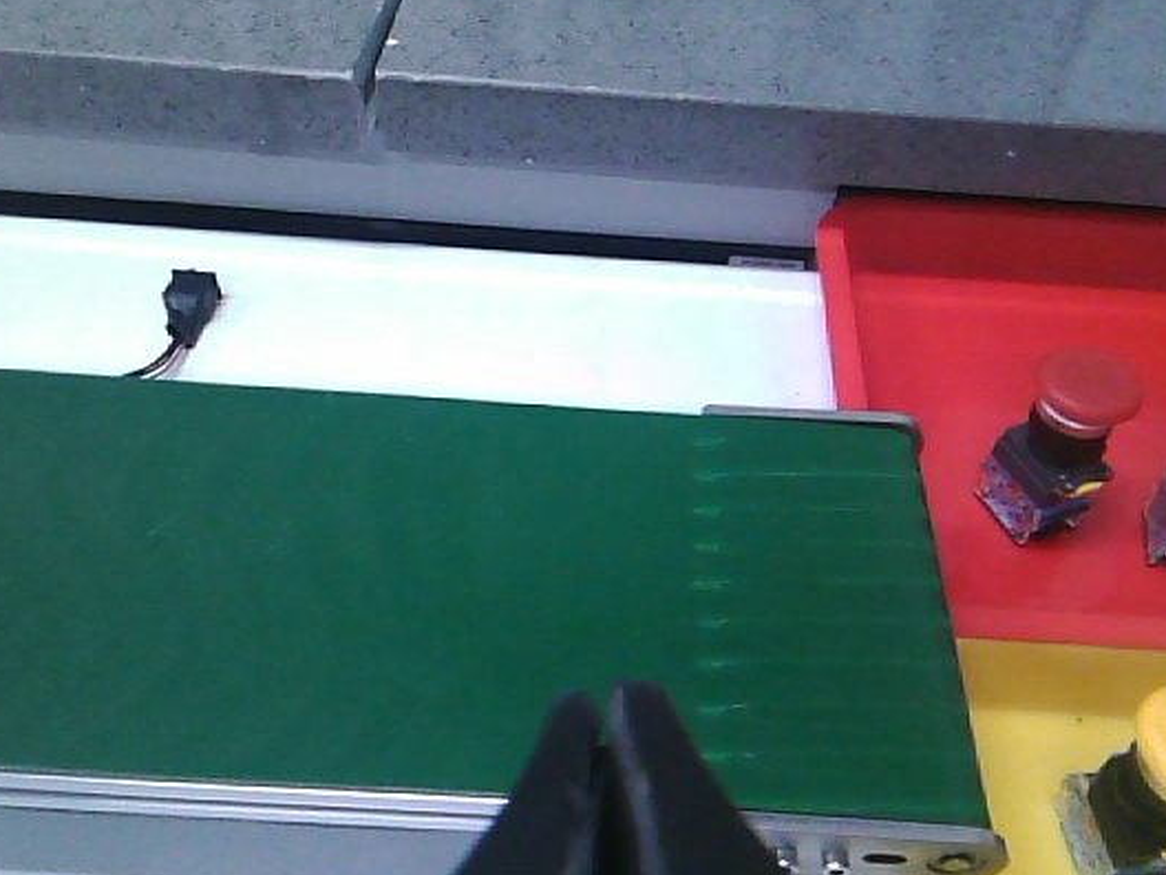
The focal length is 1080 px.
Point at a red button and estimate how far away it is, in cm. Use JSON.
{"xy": [1094, 387], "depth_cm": 39.3}
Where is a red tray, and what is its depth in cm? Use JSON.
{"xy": [950, 294], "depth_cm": 54.2}
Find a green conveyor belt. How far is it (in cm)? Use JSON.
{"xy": [171, 580], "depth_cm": 33.6}
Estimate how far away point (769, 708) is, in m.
0.317
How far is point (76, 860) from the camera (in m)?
0.345
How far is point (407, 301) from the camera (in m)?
0.527
